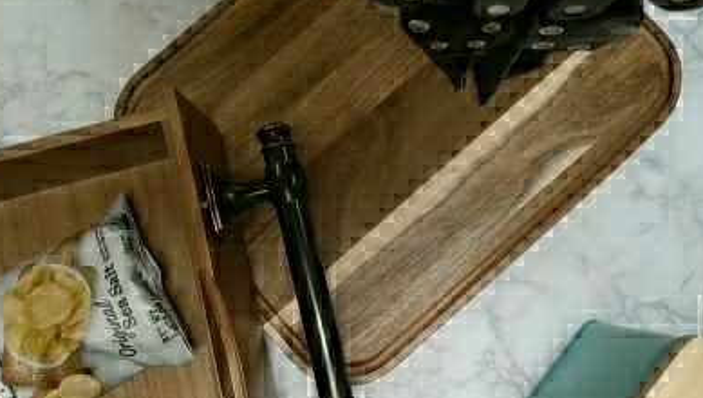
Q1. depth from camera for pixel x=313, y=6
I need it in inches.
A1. Depth: 18.5 in.

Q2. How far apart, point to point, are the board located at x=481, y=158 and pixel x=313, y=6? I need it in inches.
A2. It comes to 7.5 in.

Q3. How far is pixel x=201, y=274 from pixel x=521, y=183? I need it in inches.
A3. Somewhere around 9.9 in.

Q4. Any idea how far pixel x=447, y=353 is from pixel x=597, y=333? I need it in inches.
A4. It comes to 4.4 in.

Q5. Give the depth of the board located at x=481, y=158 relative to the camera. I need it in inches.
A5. 17.4 in, roughly.

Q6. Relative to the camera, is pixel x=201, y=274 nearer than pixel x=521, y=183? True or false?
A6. True.

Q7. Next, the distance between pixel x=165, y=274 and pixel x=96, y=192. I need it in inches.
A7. It comes to 3.4 in.

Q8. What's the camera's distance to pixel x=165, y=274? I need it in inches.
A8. About 16.7 in from the camera.

